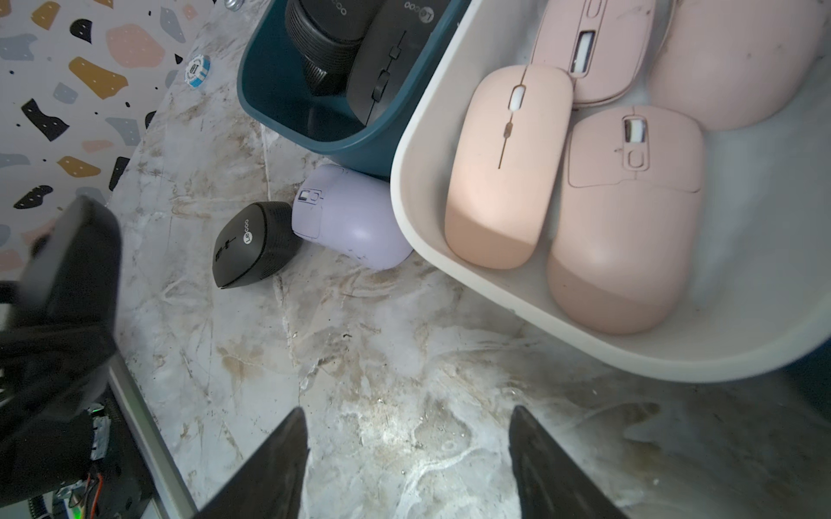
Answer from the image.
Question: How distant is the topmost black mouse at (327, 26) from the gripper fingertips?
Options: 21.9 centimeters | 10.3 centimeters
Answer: 21.9 centimeters

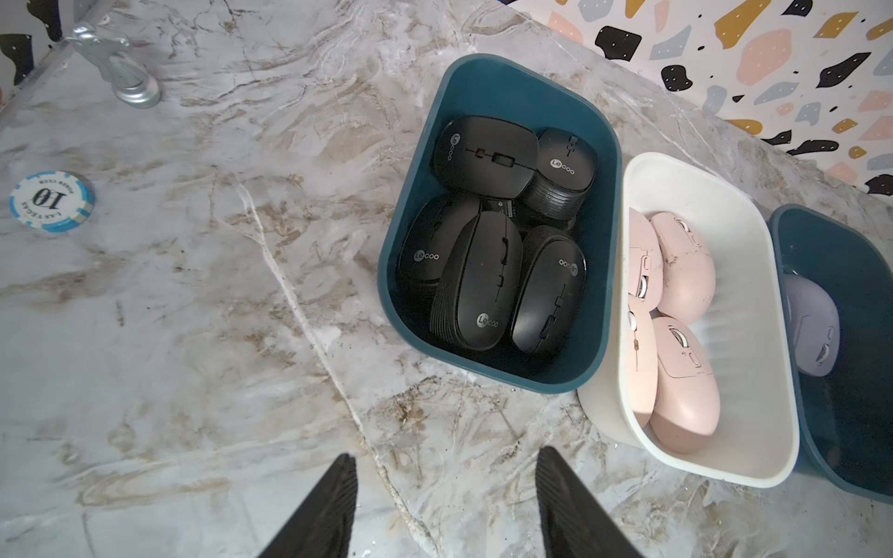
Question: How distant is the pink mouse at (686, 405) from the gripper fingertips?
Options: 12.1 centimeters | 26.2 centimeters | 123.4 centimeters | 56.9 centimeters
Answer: 26.2 centimeters

